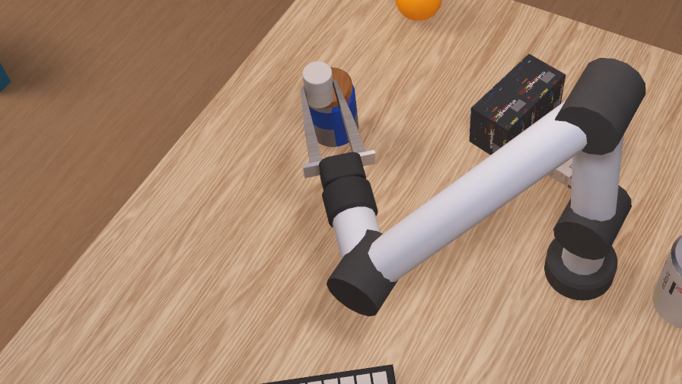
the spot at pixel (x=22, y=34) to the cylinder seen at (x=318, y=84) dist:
151.7 cm
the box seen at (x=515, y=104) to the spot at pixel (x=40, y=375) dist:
69.3 cm
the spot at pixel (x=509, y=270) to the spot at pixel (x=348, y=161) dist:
26.2 cm
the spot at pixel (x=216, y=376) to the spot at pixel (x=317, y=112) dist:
36.9 cm
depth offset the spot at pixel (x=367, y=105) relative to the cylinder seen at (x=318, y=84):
21.1 cm
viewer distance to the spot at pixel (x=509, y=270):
112.6 cm
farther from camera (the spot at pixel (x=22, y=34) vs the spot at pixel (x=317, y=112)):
The spot at pixel (x=22, y=34)
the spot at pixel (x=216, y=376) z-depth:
107.8 cm
